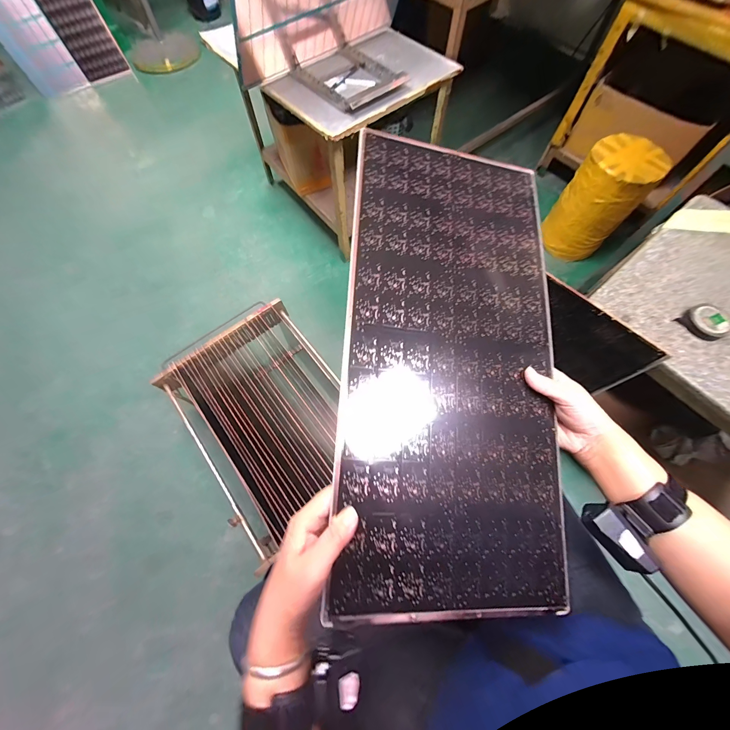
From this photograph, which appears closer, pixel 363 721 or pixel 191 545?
pixel 363 721

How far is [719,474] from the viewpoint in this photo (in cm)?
78.1

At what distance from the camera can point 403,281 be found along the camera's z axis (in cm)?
34.5

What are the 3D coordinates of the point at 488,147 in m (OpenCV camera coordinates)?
(0.537, -0.949, 1.343)

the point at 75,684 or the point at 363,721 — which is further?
the point at 75,684

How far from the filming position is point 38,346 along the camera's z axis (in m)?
1.063

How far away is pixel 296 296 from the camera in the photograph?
1134mm

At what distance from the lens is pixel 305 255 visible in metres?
1.174

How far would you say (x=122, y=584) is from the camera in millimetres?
841

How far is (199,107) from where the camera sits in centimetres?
164.2

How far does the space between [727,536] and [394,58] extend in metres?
1.175

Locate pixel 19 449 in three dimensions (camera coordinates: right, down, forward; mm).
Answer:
(-1108, 271, 991)

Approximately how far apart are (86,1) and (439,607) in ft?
8.886

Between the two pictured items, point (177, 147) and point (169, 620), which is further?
point (177, 147)

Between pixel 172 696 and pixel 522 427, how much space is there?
109.7cm

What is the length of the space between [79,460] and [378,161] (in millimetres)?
1237

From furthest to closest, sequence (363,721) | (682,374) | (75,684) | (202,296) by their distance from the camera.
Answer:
(202,296), (75,684), (682,374), (363,721)

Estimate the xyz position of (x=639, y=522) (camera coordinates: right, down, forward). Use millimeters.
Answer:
(285, 163, 320)

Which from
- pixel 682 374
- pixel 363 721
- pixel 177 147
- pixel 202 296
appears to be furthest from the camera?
pixel 177 147

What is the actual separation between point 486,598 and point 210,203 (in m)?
1.604

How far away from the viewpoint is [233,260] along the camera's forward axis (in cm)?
122.1

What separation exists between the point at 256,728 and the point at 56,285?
150.5cm

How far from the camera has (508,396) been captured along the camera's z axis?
13.44 inches
